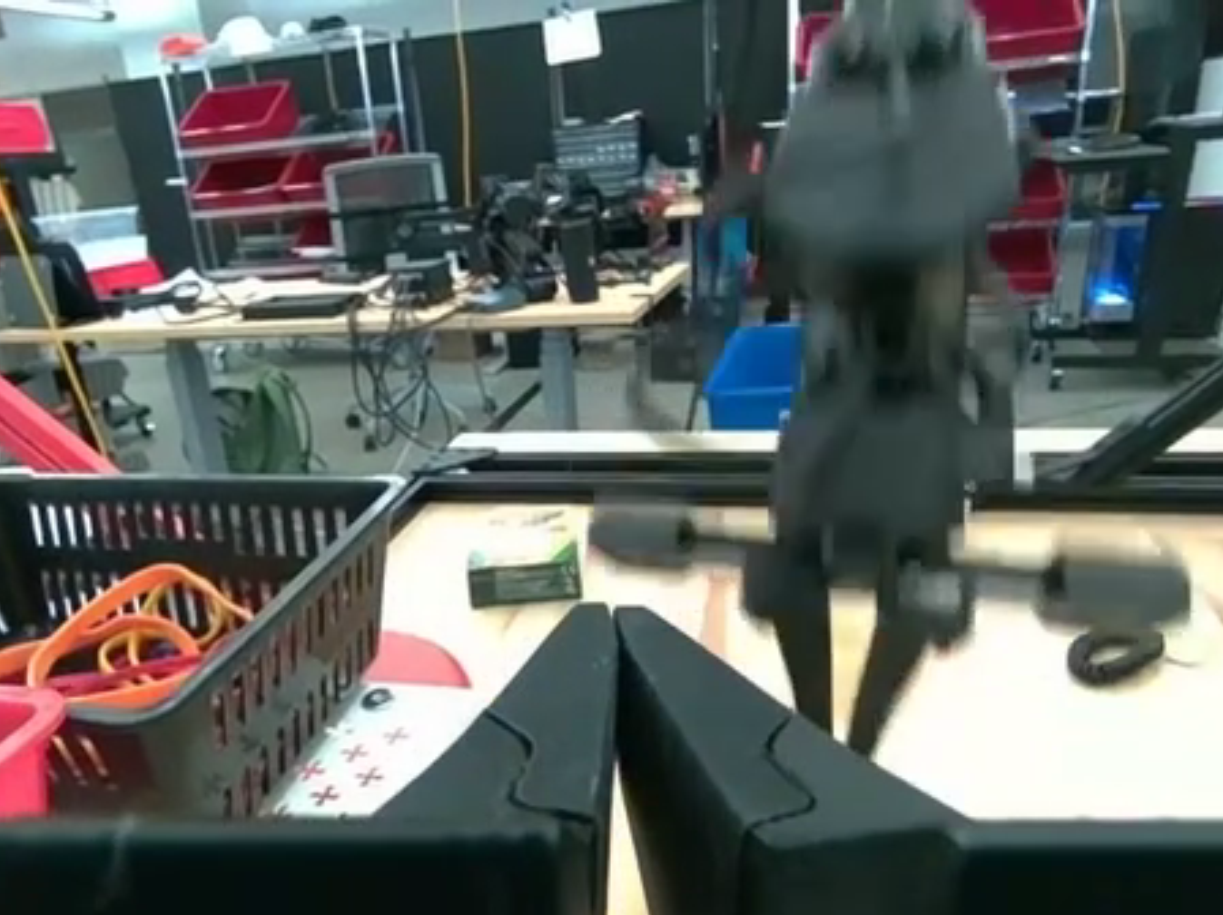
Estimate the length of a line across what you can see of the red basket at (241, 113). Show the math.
Real size ~ 58.0 cm
Opposite edges: (181, 122), (294, 108)
Size in pixels = sqrt((294 - 181)**2 + (122 - 108)**2) = 114 px
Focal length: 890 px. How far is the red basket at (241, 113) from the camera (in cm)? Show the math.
Distance = focal length * real size / size in pixels = 890 * 58.0 / 114 = 452.8 cm
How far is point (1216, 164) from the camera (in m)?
3.364
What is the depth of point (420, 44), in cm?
421.1
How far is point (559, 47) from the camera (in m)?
4.023
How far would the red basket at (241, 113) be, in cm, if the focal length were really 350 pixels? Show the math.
Distance = focal length * real size / size in pixels = 350 * 58.0 / 114 = 178.1 cm
